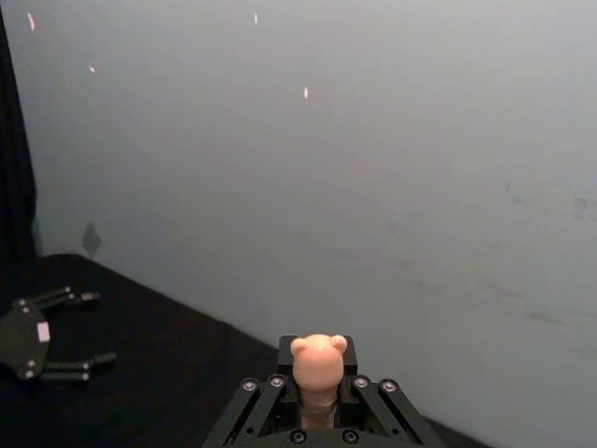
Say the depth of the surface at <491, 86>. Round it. ~37cm
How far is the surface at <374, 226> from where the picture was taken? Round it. ~47cm
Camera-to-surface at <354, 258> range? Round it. ~50cm
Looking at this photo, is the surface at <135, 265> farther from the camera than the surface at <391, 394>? yes
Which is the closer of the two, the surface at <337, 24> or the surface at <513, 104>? the surface at <513, 104>
